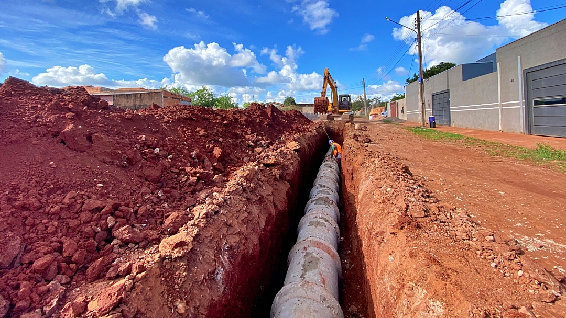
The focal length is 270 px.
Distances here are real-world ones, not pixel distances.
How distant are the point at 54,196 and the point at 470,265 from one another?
14.9 feet

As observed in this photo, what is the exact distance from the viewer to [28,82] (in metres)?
5.27

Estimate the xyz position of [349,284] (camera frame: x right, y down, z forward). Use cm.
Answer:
(121, 229, 496)

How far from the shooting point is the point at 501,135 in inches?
568

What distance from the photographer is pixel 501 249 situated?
291 centimetres

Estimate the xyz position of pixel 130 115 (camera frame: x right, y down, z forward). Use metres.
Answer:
(-3.08, -0.88, 5.50)

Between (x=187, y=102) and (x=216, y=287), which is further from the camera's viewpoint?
(x=187, y=102)

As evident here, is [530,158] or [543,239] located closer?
[543,239]

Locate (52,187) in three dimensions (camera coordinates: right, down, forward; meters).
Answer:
(-2.69, 0.33, 3.17)

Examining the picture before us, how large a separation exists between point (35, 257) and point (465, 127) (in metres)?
24.1

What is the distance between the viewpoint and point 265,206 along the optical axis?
4.75 meters

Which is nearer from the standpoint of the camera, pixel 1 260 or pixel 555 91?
pixel 1 260

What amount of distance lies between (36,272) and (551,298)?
171 inches

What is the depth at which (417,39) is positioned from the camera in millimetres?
21594

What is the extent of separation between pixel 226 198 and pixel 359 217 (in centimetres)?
283

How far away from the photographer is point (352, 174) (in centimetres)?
816

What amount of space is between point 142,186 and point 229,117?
495 cm

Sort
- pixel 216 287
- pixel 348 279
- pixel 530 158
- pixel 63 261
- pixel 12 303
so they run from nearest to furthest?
pixel 12 303
pixel 63 261
pixel 216 287
pixel 348 279
pixel 530 158

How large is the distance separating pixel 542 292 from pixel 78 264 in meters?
4.13

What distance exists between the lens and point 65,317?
2092mm

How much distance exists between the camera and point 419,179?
18.8 feet

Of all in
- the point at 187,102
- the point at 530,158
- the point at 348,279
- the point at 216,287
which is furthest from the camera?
the point at 187,102

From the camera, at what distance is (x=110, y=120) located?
506 centimetres
